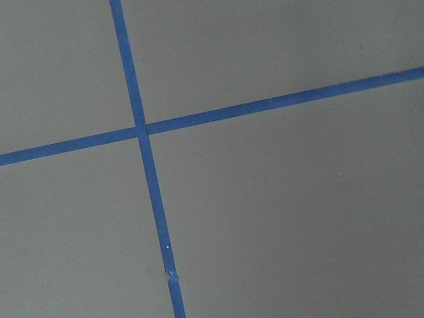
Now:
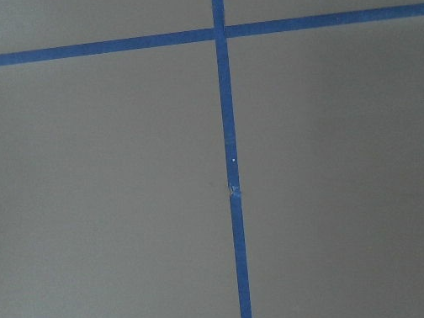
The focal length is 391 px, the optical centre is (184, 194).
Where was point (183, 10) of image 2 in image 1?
[105, 113]
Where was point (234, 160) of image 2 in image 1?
[168, 247]
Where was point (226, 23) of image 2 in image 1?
[146, 122]
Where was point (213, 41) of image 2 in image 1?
[136, 139]
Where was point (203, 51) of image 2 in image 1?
[128, 149]
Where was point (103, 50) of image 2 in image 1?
[33, 156]
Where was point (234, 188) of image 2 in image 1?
[171, 273]
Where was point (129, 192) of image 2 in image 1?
[71, 287]
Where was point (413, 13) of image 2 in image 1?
[317, 97]
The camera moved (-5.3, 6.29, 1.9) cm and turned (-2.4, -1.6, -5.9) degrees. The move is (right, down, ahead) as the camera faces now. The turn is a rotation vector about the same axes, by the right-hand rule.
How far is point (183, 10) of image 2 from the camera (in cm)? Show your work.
Match in image 1: (105, 113)
Lens distortion: small
Without the rotation = (105, 113) rotated by (2.4, 1.6, 5.9) degrees = (125, 89)
Shift in y = 89 - 10 = 79 px
Pixels from centre = 89 - 194 = -105 px
Depth = (focal length * move down - pixels from centre * move ahead) / shift = (391 * 6.29 - (-105) * 1.9) / 79 = (2459.39 - (-199.5)) / 79 = 2658.89 / 79 = 33.7 cm
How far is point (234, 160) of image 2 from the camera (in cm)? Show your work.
Match in image 1: (168, 247)
Lens distortion: small
Without the rotation = (168, 247) rotated by (2.4, 1.6, 5.9) degrees = (174, 229)
Shift in y = 229 - 160 = 69 px
Pixels from centre = 229 - 194 = 35 px
Depth = (focal length * move down - pixels from centre * move ahead) / shift = (391 * 6.29 - 35 * 1.9) / 69 = (2459.39 - 66.5) / 69 = 2392.89 / 69 = 34.7 cm
